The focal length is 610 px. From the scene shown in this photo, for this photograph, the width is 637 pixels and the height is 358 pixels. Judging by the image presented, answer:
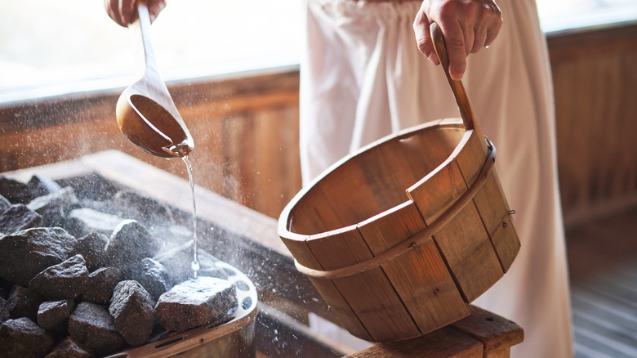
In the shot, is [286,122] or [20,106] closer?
[20,106]

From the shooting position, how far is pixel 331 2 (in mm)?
1465

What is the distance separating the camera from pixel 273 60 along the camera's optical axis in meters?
2.35

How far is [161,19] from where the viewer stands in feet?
6.95

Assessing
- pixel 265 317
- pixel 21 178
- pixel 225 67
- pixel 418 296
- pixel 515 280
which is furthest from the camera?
pixel 225 67

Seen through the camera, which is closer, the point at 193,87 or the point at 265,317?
the point at 265,317

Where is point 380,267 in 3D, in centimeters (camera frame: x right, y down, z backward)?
(7, 10, -70)

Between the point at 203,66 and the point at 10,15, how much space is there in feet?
2.14

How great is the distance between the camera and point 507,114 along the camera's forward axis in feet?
4.76

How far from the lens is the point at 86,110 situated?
1231mm

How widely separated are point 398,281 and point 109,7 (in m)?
0.78

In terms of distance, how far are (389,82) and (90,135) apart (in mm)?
666

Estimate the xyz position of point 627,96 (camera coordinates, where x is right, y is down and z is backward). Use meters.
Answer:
(1.57, -0.42, -3.08)

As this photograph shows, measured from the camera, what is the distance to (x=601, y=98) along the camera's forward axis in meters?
3.01

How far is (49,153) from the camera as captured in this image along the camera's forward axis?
1.12m

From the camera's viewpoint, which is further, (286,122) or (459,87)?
(286,122)

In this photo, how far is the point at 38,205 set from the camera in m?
1.04

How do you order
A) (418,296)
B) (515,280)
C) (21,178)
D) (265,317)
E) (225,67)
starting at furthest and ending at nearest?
1. (225,67)
2. (515,280)
3. (21,178)
4. (265,317)
5. (418,296)

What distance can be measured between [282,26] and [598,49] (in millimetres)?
1535

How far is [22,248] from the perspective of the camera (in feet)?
2.85

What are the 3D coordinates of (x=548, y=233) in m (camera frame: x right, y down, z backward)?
(0.55, 0.13, -1.46)

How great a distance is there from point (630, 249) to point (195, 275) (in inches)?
97.1

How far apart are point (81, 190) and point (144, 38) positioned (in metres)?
0.30
